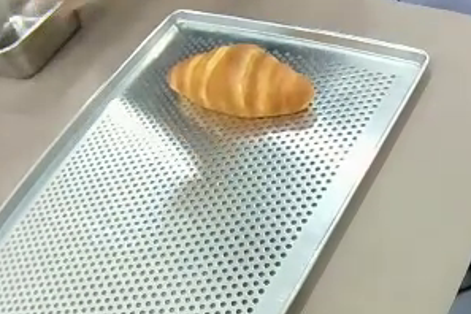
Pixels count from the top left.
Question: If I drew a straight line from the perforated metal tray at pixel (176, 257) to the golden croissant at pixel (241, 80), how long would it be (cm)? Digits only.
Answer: 16

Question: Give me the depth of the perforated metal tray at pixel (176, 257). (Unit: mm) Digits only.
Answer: 441

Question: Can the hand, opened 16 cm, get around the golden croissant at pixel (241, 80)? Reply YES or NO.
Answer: YES.

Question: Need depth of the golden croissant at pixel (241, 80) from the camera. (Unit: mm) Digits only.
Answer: 477

